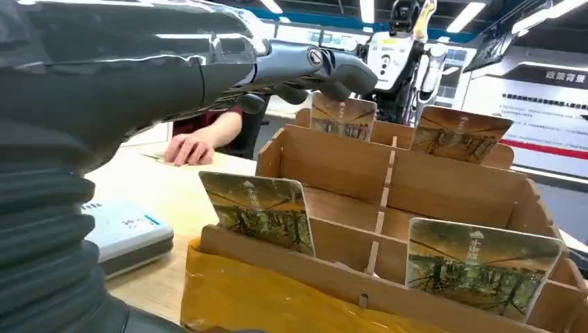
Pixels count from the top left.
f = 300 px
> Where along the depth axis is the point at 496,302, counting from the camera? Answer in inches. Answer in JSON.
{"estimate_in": 4.9}
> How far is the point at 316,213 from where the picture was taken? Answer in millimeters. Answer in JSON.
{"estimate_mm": 221}
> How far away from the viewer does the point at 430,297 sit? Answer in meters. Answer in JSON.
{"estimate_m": 0.126}
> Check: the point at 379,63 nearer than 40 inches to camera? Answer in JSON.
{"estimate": false}
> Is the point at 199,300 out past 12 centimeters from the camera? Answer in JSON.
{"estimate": true}
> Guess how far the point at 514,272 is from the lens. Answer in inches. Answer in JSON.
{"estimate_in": 4.5}
